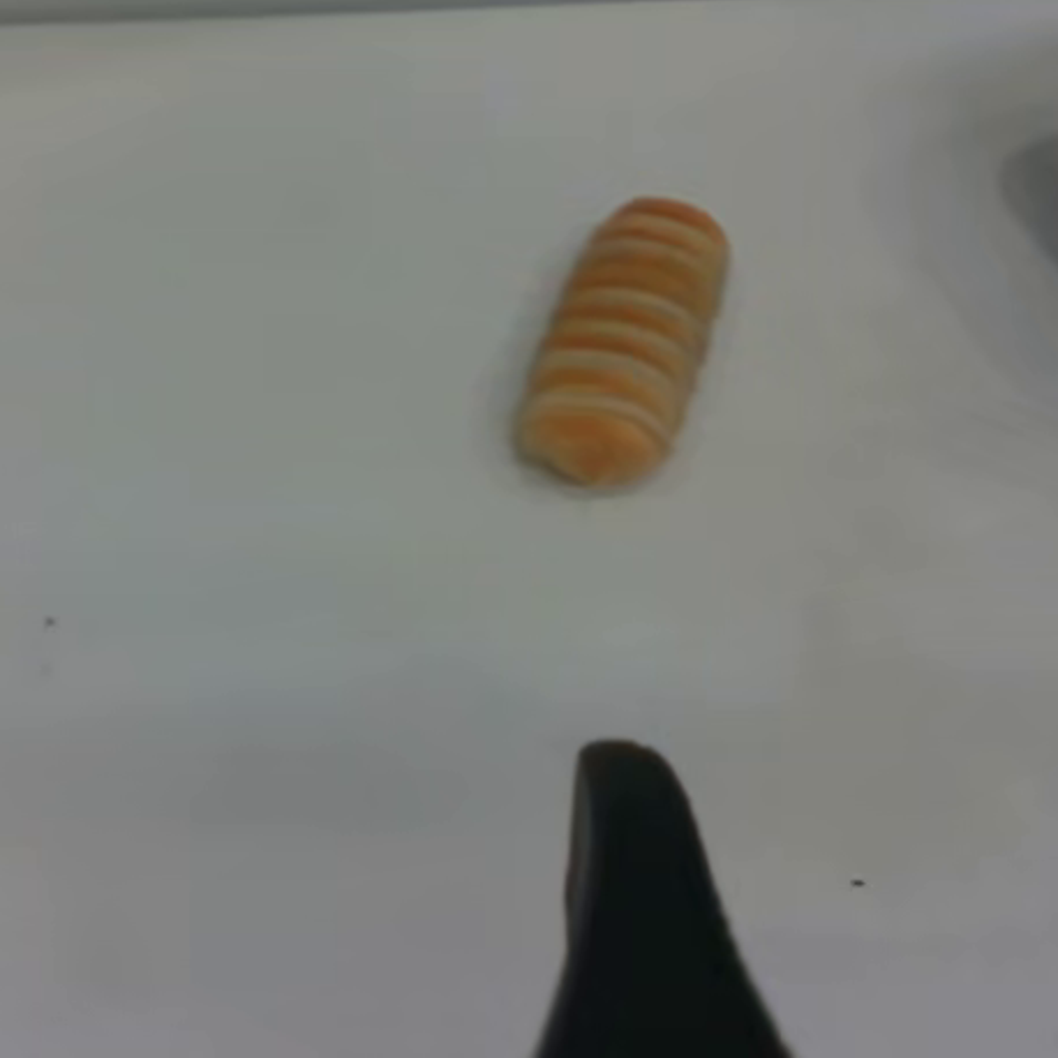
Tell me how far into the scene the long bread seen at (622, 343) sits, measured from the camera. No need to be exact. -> 56 cm
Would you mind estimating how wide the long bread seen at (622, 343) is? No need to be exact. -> 6 cm
